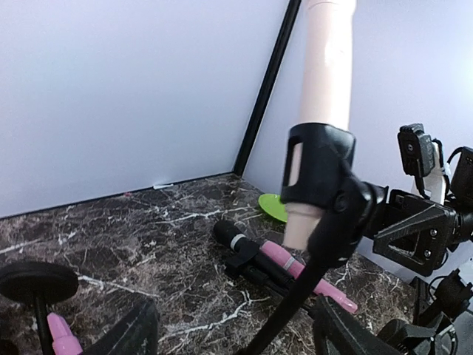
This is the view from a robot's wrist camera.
forward distance from the jaw tips along the tool axis to the pink microphone located at x=279, y=255: 12.3 inches
the pink microphone located at x=279, y=255 lateral side vs the fingertips: right
